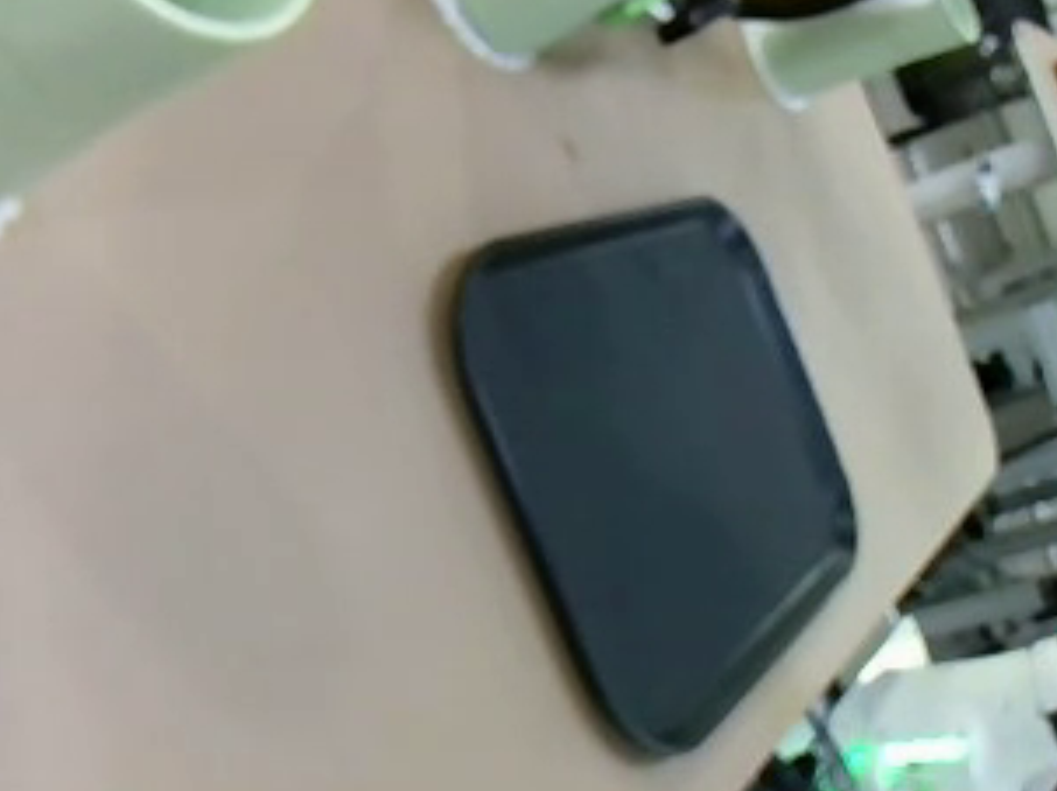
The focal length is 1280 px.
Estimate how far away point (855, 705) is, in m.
1.161
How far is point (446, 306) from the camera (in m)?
0.568
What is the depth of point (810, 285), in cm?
93.8
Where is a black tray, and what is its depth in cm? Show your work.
Position in the image: (642, 407)
Endpoints: (575, 228), (752, 681)
Size in the image = √((752 − 575)² + (681 − 228)²) = 486 px
True size ≈ 26.2 cm
Depth = focal length × true size / size in the image = 1280 × 26.2 / 486 = 69.0 cm
